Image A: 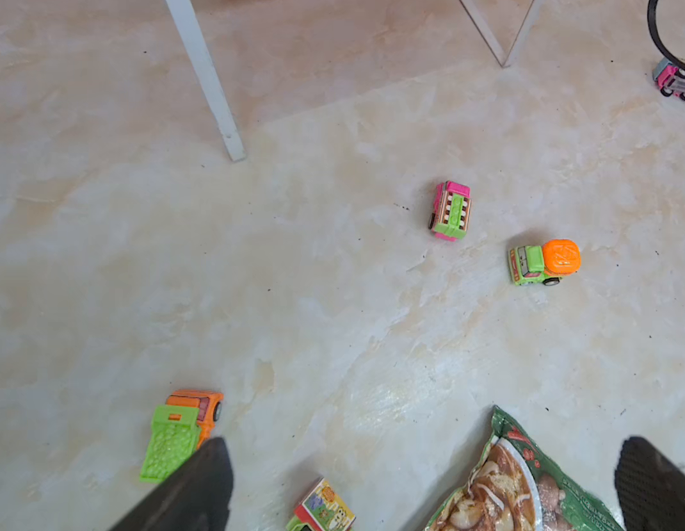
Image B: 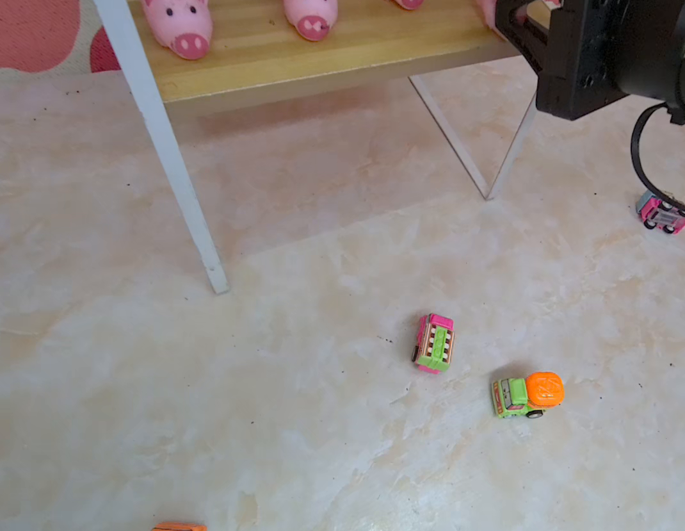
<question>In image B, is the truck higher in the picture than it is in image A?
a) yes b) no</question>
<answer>b) no</answer>
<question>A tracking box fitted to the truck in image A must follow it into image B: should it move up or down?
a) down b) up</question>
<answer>a) down</answer>
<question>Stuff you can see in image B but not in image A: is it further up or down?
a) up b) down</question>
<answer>a) up</answer>
